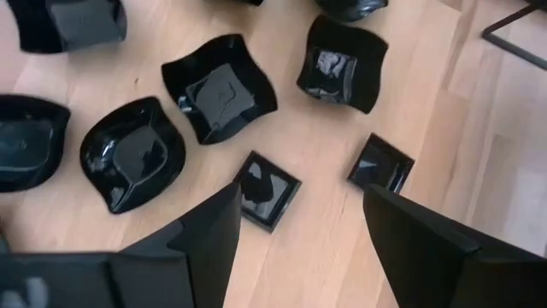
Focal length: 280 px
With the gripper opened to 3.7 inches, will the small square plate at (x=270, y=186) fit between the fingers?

Yes.

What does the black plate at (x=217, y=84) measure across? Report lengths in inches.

Something like 3.4 inches.

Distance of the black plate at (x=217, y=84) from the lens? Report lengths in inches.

The depth is 11.6 inches.

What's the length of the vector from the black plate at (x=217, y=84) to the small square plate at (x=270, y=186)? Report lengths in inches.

About 4.8 inches, straight-line.

